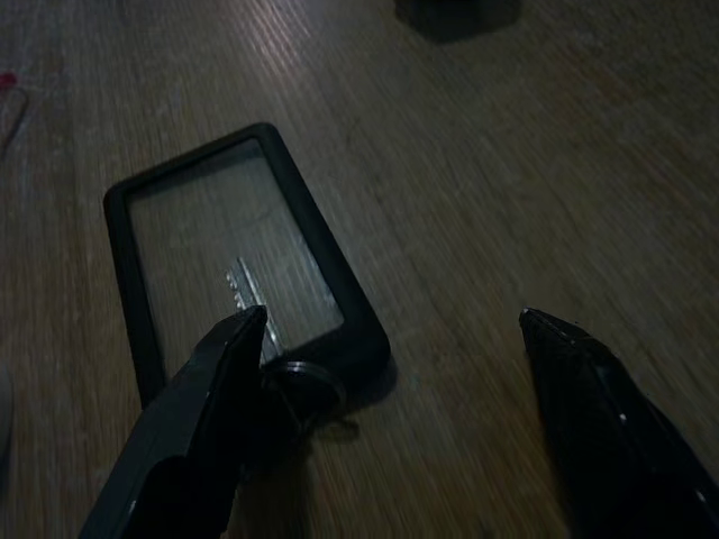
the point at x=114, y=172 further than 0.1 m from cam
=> yes
